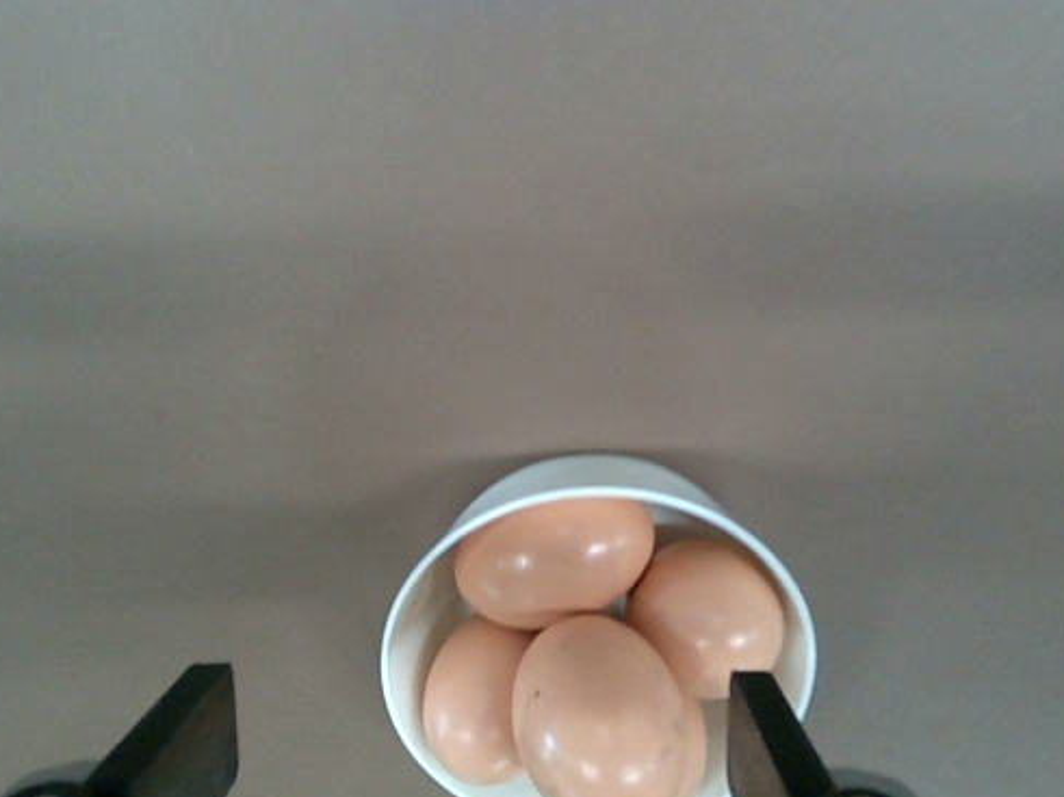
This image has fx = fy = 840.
<question>How far is it from the bowl located at x=425, y=611 over to the brown egg located at x=551, y=562? Report lengths in centimetres. Tell me briefly.</question>
<answer>4.7 centimetres or so.</answer>
<question>Is the brown egg located at x=551, y=562 more than 1.2 centimetres wide, edge to edge?</question>
<answer>yes</answer>
<question>Next: overall length of the brown egg located at x=551, y=562. Report lengths in centimetres. Tell me briefly.</question>
<answer>close to 5.6 centimetres</answer>
